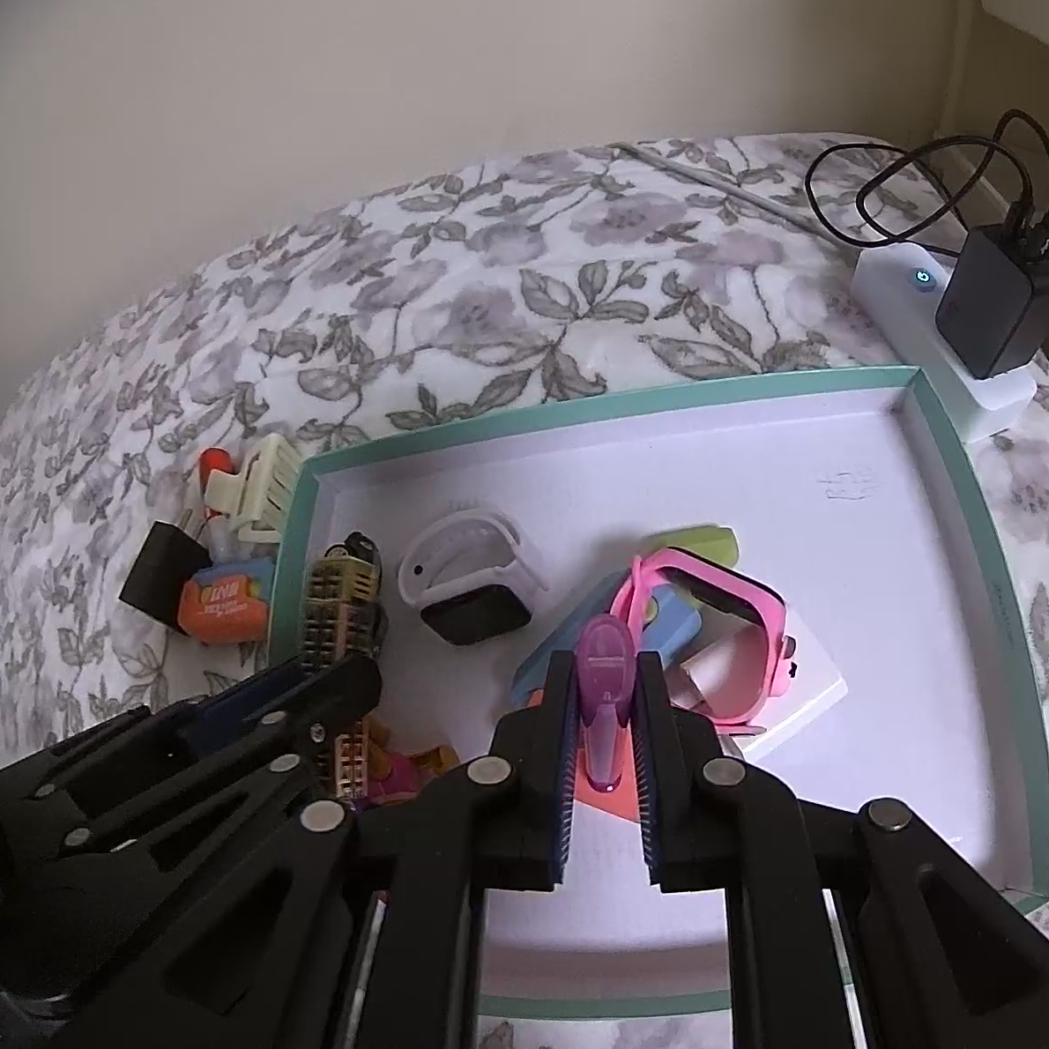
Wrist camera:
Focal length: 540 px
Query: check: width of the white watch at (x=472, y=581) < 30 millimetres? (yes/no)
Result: no
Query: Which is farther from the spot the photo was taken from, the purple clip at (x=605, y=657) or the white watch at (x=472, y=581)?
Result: the white watch
